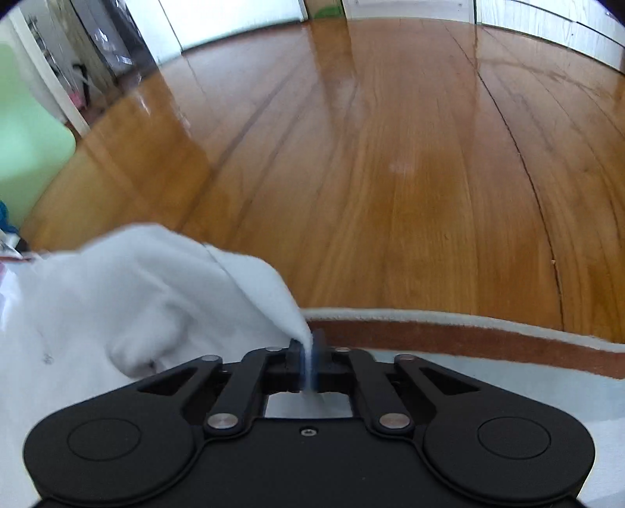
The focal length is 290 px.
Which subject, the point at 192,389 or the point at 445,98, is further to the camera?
the point at 445,98

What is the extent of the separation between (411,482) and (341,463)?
14 mm

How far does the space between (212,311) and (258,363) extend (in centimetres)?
7.9

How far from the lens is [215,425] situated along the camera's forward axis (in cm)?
5.4

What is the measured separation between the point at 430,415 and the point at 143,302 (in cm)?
17.1

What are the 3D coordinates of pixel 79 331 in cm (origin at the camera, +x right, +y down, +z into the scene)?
(-16.4, 4.3, 15.4)

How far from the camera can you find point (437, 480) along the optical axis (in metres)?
0.04

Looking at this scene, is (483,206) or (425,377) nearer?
(425,377)

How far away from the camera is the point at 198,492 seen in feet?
0.12

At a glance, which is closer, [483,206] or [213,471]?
[213,471]

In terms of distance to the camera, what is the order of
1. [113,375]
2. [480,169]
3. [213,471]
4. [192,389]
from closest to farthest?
[213,471] < [192,389] < [113,375] < [480,169]

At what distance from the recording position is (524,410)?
50 millimetres

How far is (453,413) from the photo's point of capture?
0.06 metres

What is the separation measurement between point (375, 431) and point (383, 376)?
25 millimetres

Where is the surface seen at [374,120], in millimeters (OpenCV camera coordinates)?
(68, -158, 264)

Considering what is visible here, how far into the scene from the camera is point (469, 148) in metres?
0.22

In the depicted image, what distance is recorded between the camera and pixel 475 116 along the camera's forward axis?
243 millimetres

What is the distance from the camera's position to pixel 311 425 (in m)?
0.06

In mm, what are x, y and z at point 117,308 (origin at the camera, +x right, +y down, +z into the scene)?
(-128, 24, 160)

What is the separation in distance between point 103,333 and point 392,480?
19.3cm

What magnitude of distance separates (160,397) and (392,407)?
57 millimetres

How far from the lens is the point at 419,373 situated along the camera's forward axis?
78mm

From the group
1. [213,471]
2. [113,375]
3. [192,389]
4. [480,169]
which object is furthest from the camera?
[480,169]
